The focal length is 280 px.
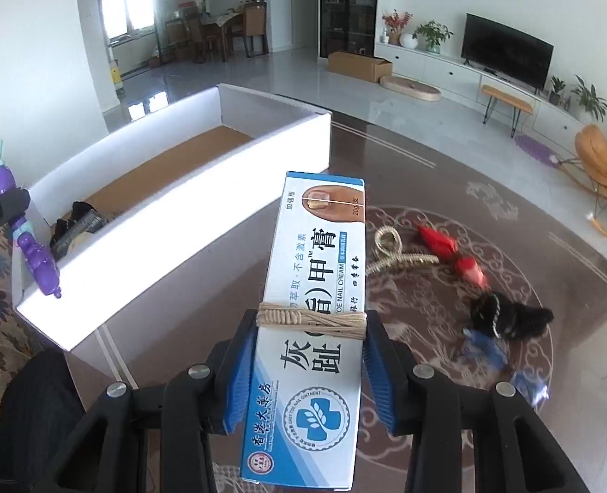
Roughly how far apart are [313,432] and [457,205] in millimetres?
413

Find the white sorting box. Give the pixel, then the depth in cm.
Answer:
(193, 185), 28.2 cm

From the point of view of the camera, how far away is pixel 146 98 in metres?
2.491

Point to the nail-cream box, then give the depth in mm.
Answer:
(310, 374), 88 mm

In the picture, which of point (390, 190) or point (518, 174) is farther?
point (518, 174)

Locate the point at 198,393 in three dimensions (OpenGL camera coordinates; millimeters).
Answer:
(-27, -37, -61)

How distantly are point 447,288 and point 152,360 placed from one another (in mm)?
333

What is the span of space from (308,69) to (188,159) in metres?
2.960

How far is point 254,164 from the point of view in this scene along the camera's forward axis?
331 mm

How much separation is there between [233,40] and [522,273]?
4.744 m

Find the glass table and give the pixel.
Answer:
[442, 185]

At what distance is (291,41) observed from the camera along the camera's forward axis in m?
3.603

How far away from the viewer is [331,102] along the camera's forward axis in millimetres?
2044

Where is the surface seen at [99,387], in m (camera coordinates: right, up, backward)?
(-0.220, -0.153, -0.218)

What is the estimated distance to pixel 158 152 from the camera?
0.506 m

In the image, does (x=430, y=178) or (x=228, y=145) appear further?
(x=228, y=145)

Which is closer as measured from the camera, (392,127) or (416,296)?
(416,296)

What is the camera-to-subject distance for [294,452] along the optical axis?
75 mm

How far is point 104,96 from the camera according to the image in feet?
7.293

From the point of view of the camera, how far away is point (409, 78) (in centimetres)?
235.9
